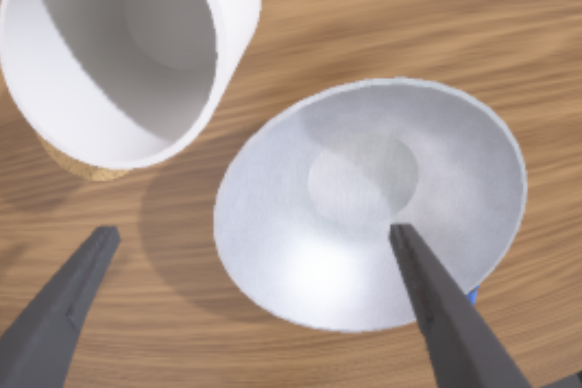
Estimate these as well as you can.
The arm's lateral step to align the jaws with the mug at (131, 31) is 3 inches to the left.
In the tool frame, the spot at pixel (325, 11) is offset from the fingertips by 1 inch to the right, 2 inches up and 5 inches forward.
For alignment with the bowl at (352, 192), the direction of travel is right.
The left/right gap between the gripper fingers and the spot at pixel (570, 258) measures 12 inches to the right.
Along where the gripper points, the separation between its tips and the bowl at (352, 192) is 5 inches.
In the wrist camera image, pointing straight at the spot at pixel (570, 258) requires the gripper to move down.
